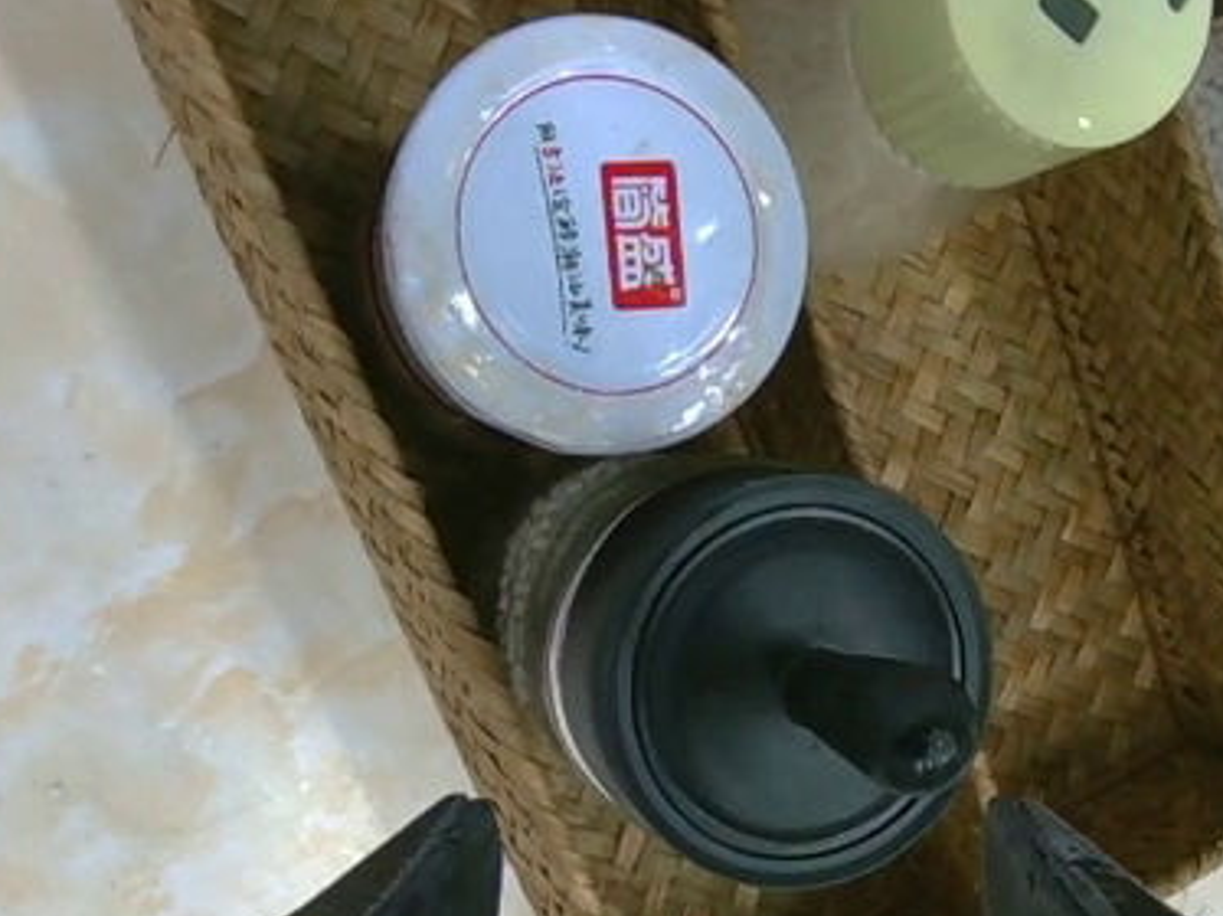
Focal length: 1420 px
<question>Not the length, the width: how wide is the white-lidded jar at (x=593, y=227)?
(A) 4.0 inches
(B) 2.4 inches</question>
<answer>(B) 2.4 inches</answer>
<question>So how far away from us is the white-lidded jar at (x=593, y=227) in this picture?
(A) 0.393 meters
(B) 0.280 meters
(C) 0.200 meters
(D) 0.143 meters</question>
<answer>(C) 0.200 meters</answer>
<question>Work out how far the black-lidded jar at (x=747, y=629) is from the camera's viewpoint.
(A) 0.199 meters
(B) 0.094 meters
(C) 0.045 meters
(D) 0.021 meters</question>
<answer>(A) 0.199 meters</answer>
